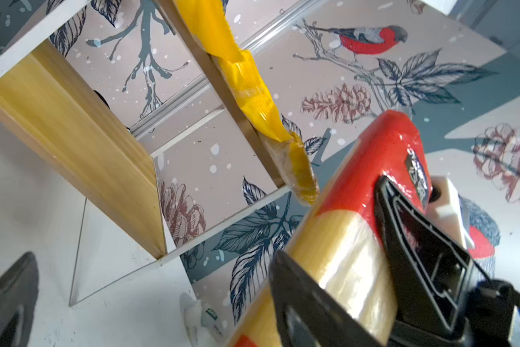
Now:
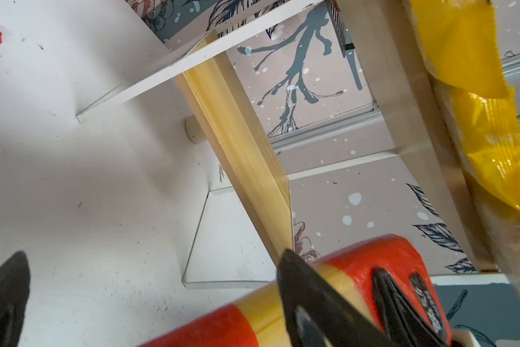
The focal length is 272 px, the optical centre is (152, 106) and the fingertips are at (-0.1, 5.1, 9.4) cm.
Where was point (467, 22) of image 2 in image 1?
[205, 0]
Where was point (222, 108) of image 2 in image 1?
[56, 115]
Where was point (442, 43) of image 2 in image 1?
[197, 20]
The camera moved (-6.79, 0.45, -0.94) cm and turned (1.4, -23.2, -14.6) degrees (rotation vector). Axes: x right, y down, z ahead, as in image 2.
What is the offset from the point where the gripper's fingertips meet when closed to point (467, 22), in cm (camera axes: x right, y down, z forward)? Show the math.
Match in image 1: (205, 0)
Lens distortion: small
Corrected for the turn = (205, 0) rotated by (-1.4, 23.2, 14.6) degrees = (367, 22)
Disparity in x = 367 − 467 = -100 px
Pixels from centre = 367 − 152 = 215 px
Depth = (focal length × move right − pixels from centre × move ahead) / disparity = (272 × (-6.79) − 215 × (-0.94)) / (-100) = (-1846.88 − (-202.1)) / (-100) = -1644.78 / (-100) = 16.4 cm
Right of the camera ≈ 19.1 cm
Down from the camera ≈ -4.8 cm
From the fingertips = (right, down, depth) − fingertips = (19.1, -4.8, 16.4) − (-0.1, 5.1, 9.4) = (19.2, -9.9, 7.0) cm
Between the fingers? no
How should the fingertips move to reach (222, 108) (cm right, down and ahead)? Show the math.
Match in image 1: (56, 115)
Lens distortion: small
Corrected for the turn = (56, 115) rotated by (-1.4, 23.2, 14.6) degrees = (169, 111)
Disparity in x = 169 − 222 = -53 px
Pixels from centre = 169 − 152 = 17 px
Depth = (focal length × move right − pixels from centre × move ahead) / disparity = (272 × (-6.79) − 17 × (-0.94)) / (-53) = (-1846.88 − (-15.98)) / (-53) = -1830.9 / (-53) = 34.5 cm
Right of the camera ≈ 8.9 cm
Down from the camera ≈ 0.1 cm
From the fingertips = (right, down, depth) − fingertips = (8.9, 0.1, 34.5) − (-0.1, 5.1, 9.4) = (9.0, -5.0, 25.1) cm
Between the fingers? no
